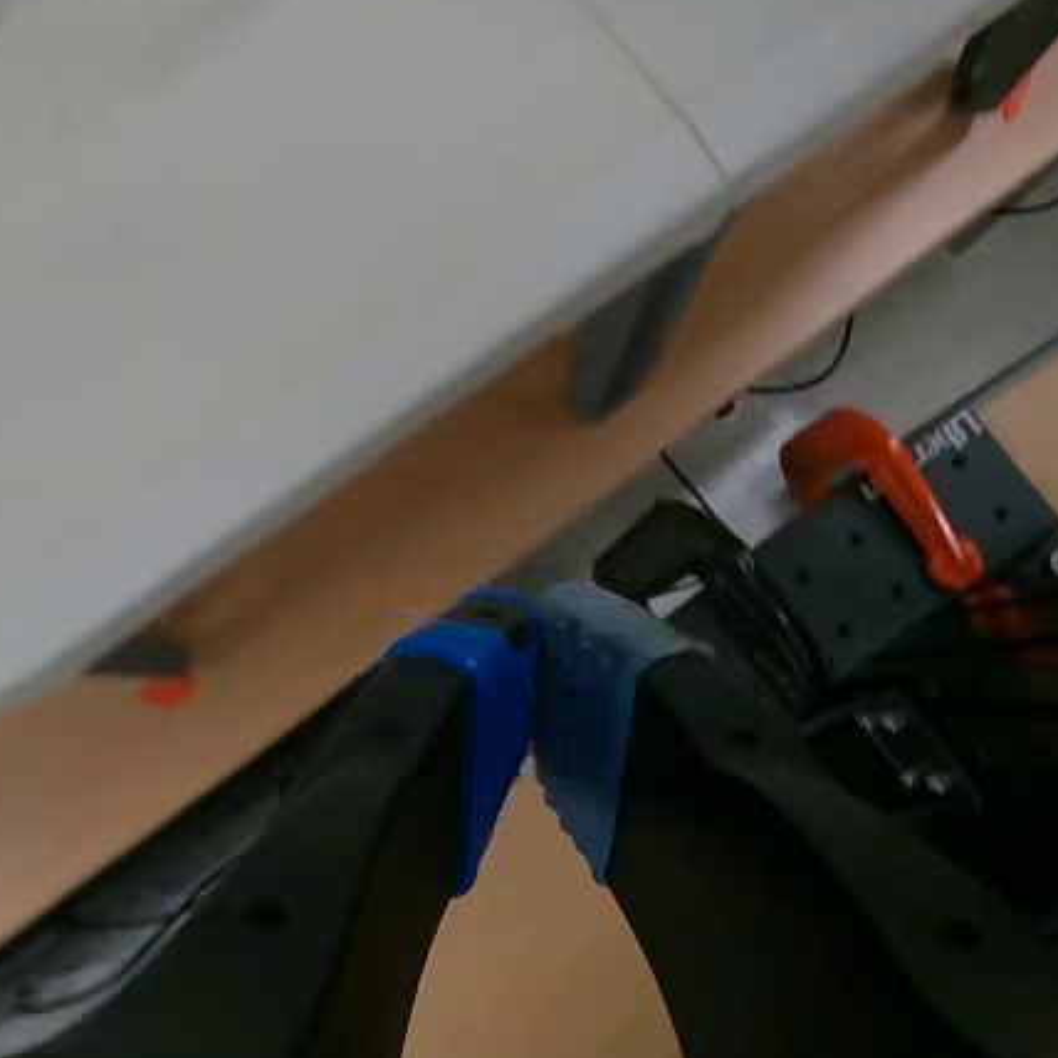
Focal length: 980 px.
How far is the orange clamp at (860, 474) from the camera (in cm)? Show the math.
Actual size ≈ 9.8 cm
Edges: (795, 435), (976, 542)
Size in pixels = √((976 − 795)² + (542 − 435)²) = 210 px
Distance = focal length × actual size ÷ size in pixels = 980 × 9.8 ÷ 210 = 45.7 cm
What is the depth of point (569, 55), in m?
0.252
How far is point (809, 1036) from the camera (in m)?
0.075
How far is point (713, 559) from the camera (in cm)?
43.5
